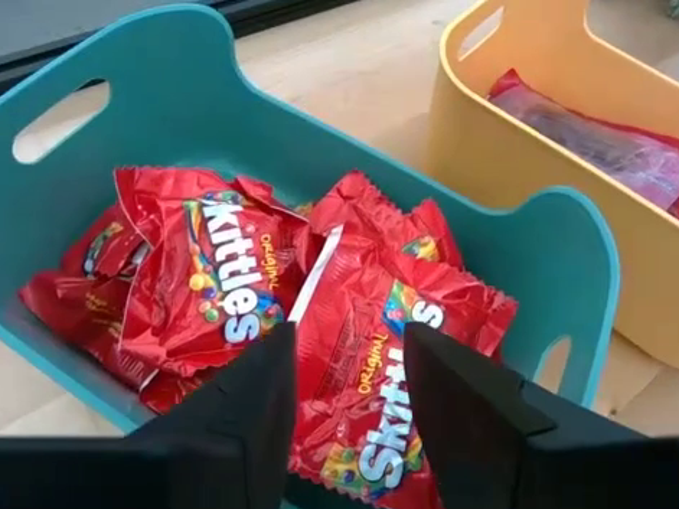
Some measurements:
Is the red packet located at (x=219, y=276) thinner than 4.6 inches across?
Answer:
Yes.
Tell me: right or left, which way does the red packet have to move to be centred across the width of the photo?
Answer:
Right.
